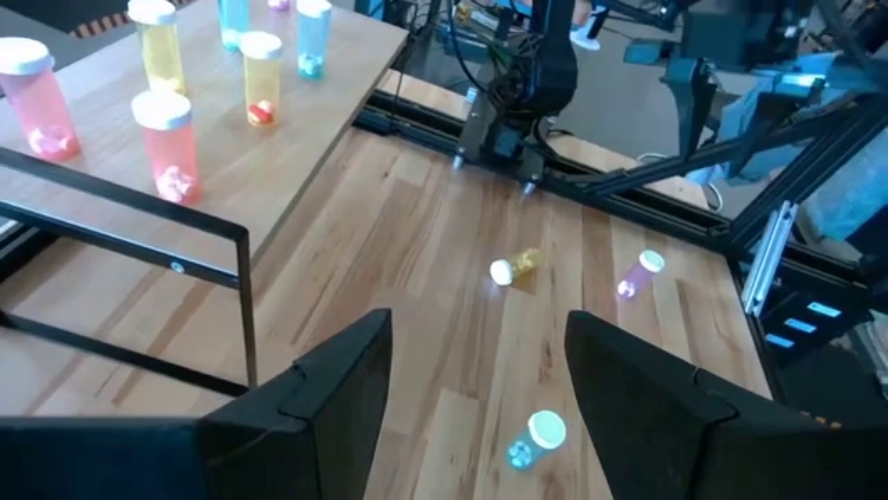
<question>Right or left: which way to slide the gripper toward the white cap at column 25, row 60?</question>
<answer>left</answer>
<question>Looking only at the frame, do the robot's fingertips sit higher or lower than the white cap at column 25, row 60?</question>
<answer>lower</answer>
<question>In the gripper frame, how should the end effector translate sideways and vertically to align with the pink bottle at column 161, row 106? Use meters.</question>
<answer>0.16m to the left / 0.05m up</answer>
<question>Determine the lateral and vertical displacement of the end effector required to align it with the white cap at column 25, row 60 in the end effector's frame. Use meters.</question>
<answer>0.23m to the left / 0.07m up</answer>
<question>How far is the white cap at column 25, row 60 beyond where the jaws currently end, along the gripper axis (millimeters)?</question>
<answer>151mm</answer>
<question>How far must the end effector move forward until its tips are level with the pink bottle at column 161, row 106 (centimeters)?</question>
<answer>14cm</answer>
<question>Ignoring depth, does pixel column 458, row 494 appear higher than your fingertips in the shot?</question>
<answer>no</answer>
